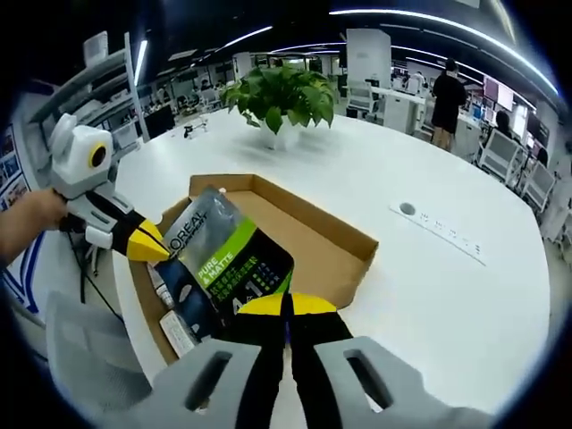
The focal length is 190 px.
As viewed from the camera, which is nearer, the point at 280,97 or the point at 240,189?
the point at 240,189

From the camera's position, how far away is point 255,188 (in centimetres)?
41.3

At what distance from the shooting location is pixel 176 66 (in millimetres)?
4042

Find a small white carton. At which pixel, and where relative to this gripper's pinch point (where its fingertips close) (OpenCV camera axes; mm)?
(177, 332), offset (-139, 87, 31)

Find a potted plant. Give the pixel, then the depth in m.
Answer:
(279, 96), 0.463 m

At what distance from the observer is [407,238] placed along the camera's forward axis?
310 millimetres

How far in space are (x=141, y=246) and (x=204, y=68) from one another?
699.7cm

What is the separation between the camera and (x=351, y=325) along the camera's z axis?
8.39 inches

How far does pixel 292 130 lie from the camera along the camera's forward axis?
58.6 centimetres

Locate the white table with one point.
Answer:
[447, 268]

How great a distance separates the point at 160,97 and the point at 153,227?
6.93 m

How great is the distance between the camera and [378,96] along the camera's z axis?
8.162 feet

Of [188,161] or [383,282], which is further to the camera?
[188,161]

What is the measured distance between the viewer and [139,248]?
0.457ft

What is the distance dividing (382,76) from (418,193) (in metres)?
5.27

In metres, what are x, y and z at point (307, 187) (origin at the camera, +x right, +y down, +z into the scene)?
(0.051, -0.058, 0.453)

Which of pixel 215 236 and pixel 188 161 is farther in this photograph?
pixel 188 161

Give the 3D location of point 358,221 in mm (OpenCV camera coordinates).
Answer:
(144, 20, 357)

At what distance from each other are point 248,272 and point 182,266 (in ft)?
0.24

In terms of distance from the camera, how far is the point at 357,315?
22.3 centimetres
